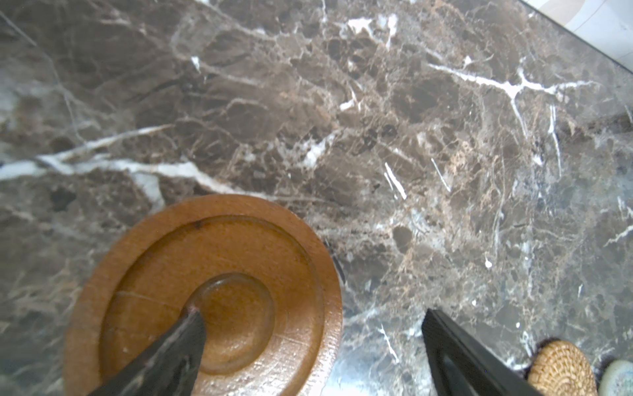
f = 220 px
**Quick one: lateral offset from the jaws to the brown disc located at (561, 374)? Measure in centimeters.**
20.9 right

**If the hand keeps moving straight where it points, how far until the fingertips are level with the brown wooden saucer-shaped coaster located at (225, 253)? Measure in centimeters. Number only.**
1.9

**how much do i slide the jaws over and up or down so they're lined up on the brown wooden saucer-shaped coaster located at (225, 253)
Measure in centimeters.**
4.1 left, 2.0 up

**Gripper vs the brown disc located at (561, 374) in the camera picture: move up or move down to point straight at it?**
down

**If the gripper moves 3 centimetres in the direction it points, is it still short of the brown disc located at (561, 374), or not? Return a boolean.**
true

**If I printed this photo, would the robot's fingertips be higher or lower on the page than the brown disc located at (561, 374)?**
higher

